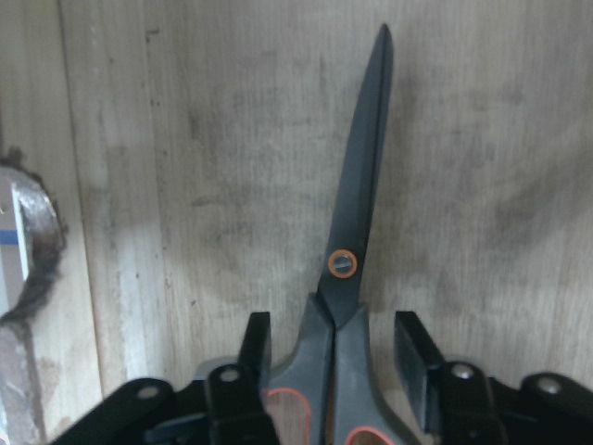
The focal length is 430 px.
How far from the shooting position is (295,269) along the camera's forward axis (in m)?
0.173

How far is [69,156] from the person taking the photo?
5.01 inches

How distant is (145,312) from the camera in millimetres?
160

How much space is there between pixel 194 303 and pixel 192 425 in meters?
0.083

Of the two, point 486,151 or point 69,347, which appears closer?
point 69,347

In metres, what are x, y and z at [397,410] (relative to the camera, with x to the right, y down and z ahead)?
(0.039, 0.079, 0.181)

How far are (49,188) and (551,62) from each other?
16.7cm

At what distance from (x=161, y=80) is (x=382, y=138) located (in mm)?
86

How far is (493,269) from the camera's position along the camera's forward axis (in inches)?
6.60

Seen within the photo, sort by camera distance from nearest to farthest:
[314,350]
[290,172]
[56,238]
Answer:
[56,238], [314,350], [290,172]

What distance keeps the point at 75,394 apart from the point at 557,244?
0.571ft

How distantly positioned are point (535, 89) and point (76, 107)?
0.152m

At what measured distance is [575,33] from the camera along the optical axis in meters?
0.149

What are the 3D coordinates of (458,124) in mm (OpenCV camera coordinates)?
(56, -35, 157)

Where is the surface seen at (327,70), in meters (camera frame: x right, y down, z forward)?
(0.008, -0.054, 0.157)

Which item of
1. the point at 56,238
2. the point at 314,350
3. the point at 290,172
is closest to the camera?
the point at 56,238

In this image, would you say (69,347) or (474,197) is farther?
(474,197)

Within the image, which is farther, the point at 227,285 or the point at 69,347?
the point at 227,285

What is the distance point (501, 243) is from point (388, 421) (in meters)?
0.078

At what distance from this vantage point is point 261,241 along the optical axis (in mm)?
172

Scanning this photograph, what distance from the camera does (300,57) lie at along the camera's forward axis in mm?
157

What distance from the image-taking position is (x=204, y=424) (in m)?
0.101

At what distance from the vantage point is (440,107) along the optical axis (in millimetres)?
156
